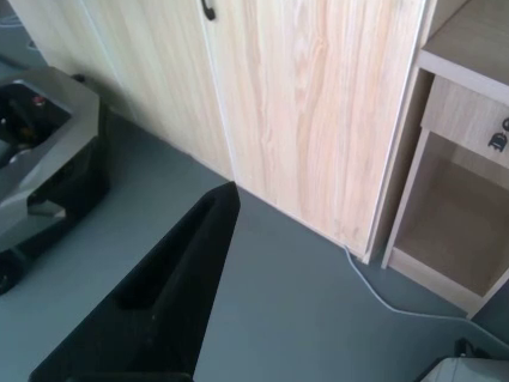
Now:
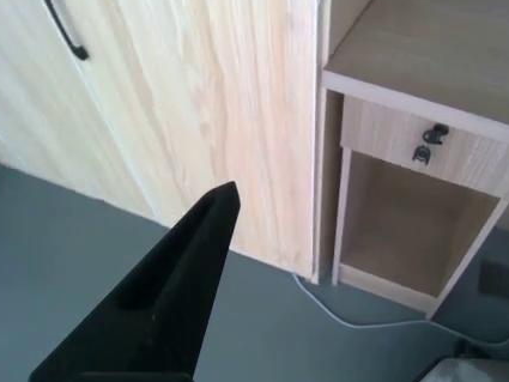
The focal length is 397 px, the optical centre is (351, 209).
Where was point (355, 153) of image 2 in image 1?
[432, 135]
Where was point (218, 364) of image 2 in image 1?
[266, 317]
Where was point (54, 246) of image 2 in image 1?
[143, 186]
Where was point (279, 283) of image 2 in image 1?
[332, 256]
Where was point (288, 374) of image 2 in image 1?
[327, 339]
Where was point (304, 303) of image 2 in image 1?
[352, 281]
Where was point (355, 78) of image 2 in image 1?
[448, 60]
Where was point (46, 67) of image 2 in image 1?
[176, 24]
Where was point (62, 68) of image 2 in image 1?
[190, 26]
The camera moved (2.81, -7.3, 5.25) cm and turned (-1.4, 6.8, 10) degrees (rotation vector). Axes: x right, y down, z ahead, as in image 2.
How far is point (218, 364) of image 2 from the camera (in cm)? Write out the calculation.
Same point in image 1: (266, 317)
Lens distortion: small
Without the rotation = (266, 317) rotated by (1.4, -6.8, -10) degrees = (236, 327)
Shift in y = 327 - 364 = -37 px
Pixels from centre = 327 - 209 = 118 px
Depth = (focal length · move down - pixels from centre · move ahead) / shift = (397 · (-7.3) - 118 · 5.25) / (-37) = (-2898.1 - 619.5) / (-37) = -3517.6 / (-37) = 95.1 cm
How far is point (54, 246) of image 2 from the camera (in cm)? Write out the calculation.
Same point in image 1: (143, 186)
Lens distortion: small
Without the rotation = (143, 186) rotated by (1.4, -6.8, -10) degrees = (77, 218)
Shift in y = 218 - 246 = -28 px
Pixels from centre = 218 - 209 = 9 px
Depth = (focal length · move down - pixels from centre · move ahead) / shift = (397 · (-7.3) - 9 · 5.25) / (-28) = (-2898.1 - 47.25) / (-28) = -2945.35 / (-28) = 105.2 cm
